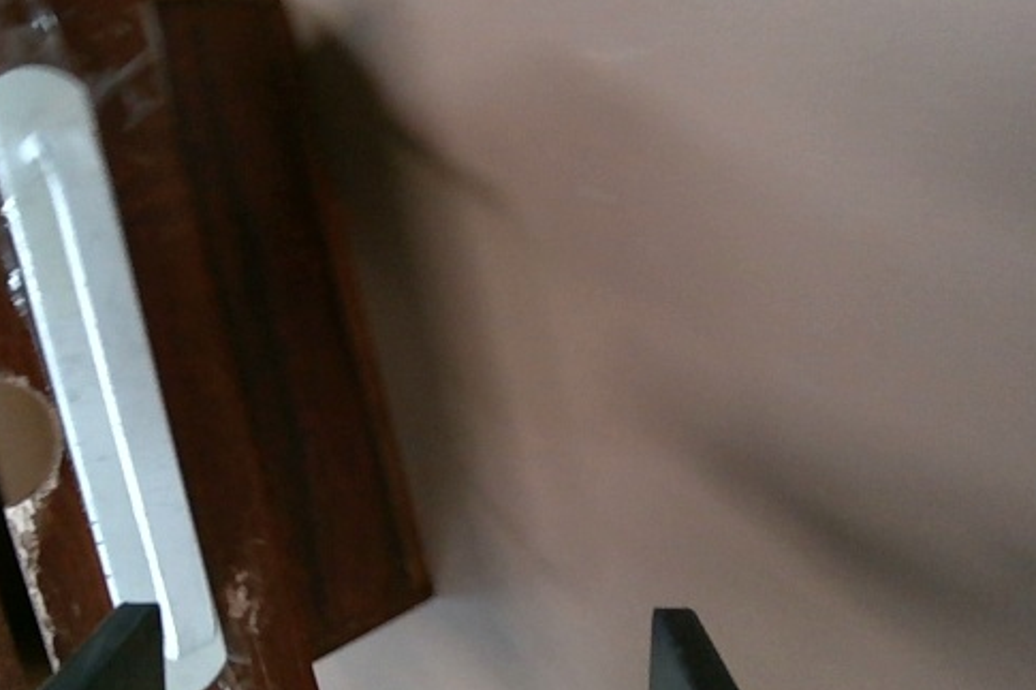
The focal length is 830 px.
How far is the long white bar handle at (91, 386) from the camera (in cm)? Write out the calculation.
Real span ≈ 3.0 cm
Opposite edges: (56, 395), (153, 371)
Span in the image = √((153 - 56)² + (395 - 371)²) = 100 px
Depth = focal length × real span / span in the image = 830 × 3.0 / 100 = 24.9 cm
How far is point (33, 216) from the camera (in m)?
0.24
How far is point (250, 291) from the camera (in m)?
0.42
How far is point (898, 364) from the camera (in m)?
0.21
